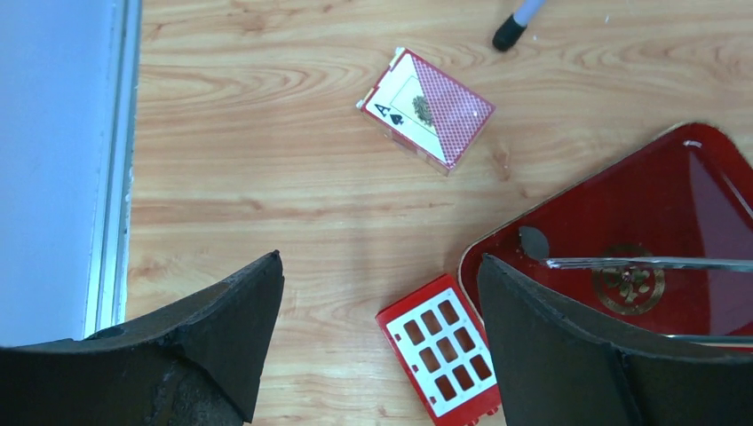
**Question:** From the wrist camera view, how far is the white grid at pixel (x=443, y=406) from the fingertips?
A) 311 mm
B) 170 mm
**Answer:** B) 170 mm

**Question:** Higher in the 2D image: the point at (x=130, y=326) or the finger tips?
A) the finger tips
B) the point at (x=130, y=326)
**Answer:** A) the finger tips

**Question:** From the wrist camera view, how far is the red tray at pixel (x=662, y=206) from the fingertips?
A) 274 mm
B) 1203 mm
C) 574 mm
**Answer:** A) 274 mm

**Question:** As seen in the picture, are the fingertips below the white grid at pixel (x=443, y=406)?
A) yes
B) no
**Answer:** B) no

